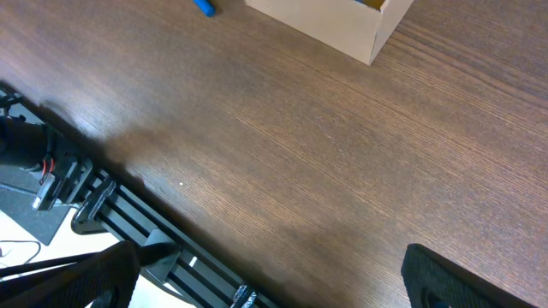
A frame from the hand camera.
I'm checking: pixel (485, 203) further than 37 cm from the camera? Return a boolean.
False

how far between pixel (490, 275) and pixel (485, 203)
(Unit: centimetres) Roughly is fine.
7 cm

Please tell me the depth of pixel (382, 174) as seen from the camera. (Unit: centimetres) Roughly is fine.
31 cm

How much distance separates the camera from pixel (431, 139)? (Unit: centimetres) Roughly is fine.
30 cm

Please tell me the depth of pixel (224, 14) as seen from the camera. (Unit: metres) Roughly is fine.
0.39 m

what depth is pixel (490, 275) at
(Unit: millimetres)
270 mm

